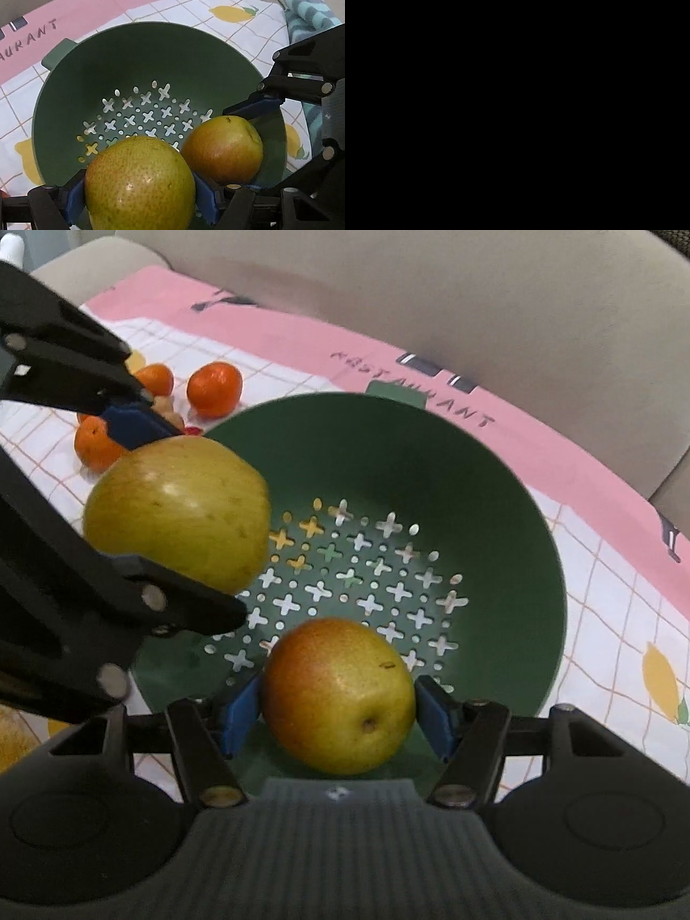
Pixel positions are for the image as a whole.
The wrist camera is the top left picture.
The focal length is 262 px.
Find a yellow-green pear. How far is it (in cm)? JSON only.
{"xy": [140, 191], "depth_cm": 10.9}
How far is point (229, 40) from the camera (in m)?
0.35
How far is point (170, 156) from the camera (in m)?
0.13
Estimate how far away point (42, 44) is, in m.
0.32
